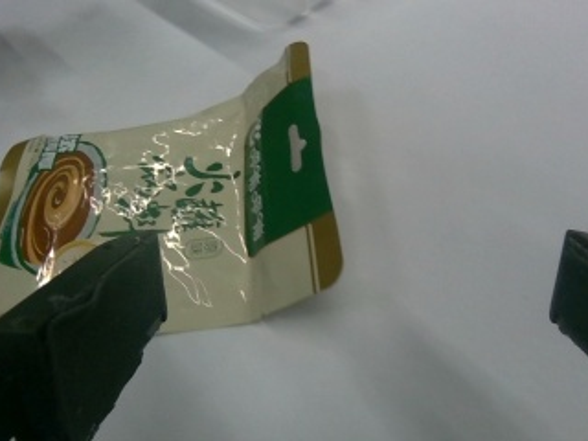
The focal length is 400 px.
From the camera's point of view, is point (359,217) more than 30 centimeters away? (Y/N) N
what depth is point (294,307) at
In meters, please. approx. 0.161 meters
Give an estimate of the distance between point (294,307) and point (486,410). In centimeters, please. approx. 7.7 centimeters
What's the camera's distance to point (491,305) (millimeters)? approx. 147 millimeters
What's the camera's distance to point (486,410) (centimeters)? approx. 12.8 centimeters
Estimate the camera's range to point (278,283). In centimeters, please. approx. 14.9 centimeters
